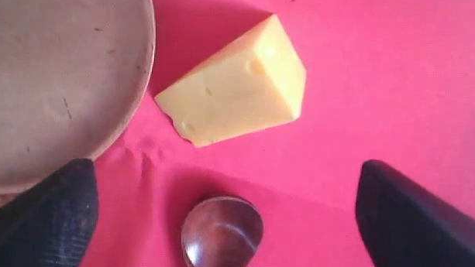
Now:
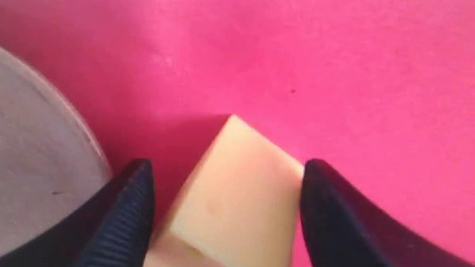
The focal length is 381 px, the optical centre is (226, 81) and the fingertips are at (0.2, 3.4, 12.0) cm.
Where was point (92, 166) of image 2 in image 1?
[139, 15]
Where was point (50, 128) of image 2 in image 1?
out of view
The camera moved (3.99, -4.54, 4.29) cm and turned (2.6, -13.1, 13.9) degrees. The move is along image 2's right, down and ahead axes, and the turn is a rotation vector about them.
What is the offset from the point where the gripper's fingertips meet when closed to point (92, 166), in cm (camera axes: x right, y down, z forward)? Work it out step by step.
In image 1: (139, 15)
Lens distortion: small
With the camera's turn undone = (139, 15) rotated by (-2.6, 13.1, -13.9) degrees = (216, 46)
Shift in x = 216 - 92 = 124 px
Pixels from centre = 216 - 226 = -10 px
Depth = (focal length * move right - pixels from centre * move ahead) / shift = (381 * 3.99 - (-10) * 4.29) / 124 = (1520.19 - (-42.9)) / 124 = 1563.09 / 124 = 12.6 cm
Right of the camera = (x - centre x) * depth / focal length = (92 - 226) * 12.6 / 381 = -4.4 cm
Down from the camera = (y - centre y) * depth / focal length = (166 - 81) * 12.6 / 381 = 2.8 cm
Offset = (right, down, depth) - fingertips = (-4.4, 2.8, 12.6) - (0.2, 3.4, 12.0) = (-4.6, -0.6, 0.6) cm
Between the fingers? maybe
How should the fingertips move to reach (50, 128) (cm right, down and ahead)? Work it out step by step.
In image 1: out of view, so can't triangulate
Estimated depth ≈ 13.0 cm
Right of the camera = (x - centre x) * depth / focal length = (50 - 226) * 13.0 / 381 = -6.0 cm
Down from the camera = (y - centre y) * depth / focal length = (128 - 81) * 13.0 / 381 = 1.6 cm
Offset = (right, down, depth) - fingertips = (-6.0, 1.6, 13.0) - (0.2, 3.4, 12.0) = (-6.2, -1.8, 1.0) cm
Between the fingers? no
